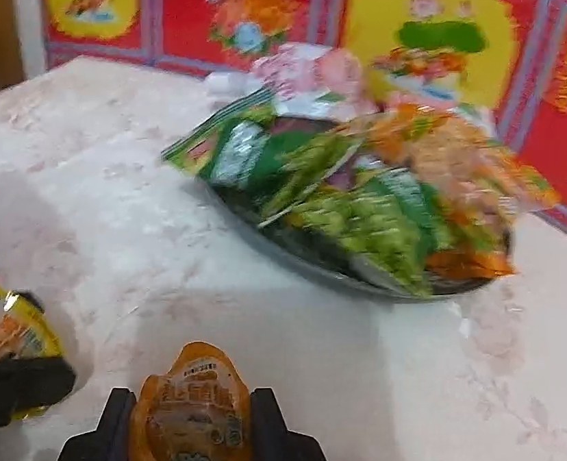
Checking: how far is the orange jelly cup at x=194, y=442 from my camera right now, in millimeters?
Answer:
about 96 millimeters
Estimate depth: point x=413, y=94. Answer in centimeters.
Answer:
about 27.8 centimeters
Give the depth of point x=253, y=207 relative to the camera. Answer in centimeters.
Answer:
about 17.1 centimeters
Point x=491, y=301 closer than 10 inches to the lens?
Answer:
yes
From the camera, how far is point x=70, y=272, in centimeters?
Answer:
about 15.5 centimeters
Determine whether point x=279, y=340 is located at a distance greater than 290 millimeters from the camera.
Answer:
no
